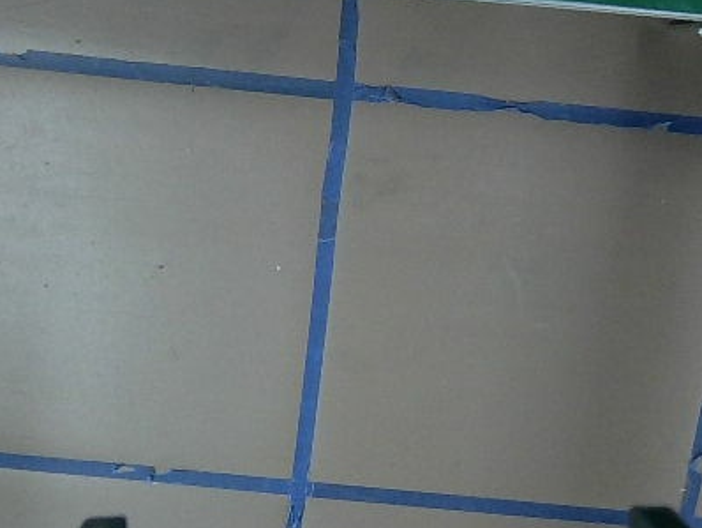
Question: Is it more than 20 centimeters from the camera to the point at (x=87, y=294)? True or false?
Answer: True

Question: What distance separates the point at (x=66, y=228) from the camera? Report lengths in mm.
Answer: 464 millimeters, roughly.

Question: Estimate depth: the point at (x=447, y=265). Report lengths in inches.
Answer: Close to 18.8 inches.

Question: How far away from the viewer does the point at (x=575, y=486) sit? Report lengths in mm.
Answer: Somewhere near 514 millimeters.

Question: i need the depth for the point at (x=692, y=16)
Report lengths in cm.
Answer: 38.1 centimeters, roughly.

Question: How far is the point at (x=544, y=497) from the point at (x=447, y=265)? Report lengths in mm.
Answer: Around 159 millimeters.

